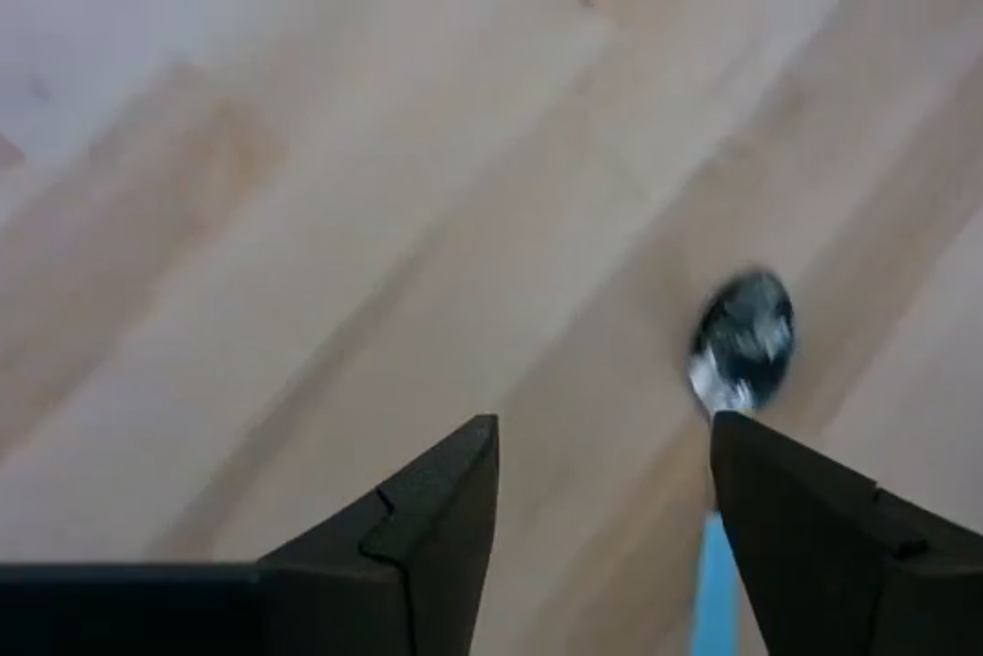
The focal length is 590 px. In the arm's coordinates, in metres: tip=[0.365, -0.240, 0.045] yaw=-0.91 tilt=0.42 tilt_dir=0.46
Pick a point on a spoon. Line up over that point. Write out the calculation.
Spoon: at (745, 338)
Where the gripper would land: (573, 415)
Gap right in the picture: about 0.047 m
Gap up in the picture: about 0.022 m
Picture right, in the arm's axes = (cos(yaw), sin(yaw)) = (cos(-0.91), sin(-0.91)) = (0.614, -0.790)
Picture up, in the arm's axes = (-sin(yaw), cos(yaw)) = (0.790, 0.614)
Move = gap right * picture right + gap up * picture up = 0.047 * (0.614, -0.790) + 0.022 * (0.790, 0.614) = (0.046, -0.024) m
Target = tip + move = (0.365, -0.240) + (0.046, -0.024) = (0.411, -0.264) m
Length of the move = sqrt(0.046^2 + (-0.024)^2) = 0.052 m
Lined up to begin with (within 0.02 m)? 0.052 >= 0.02, so no
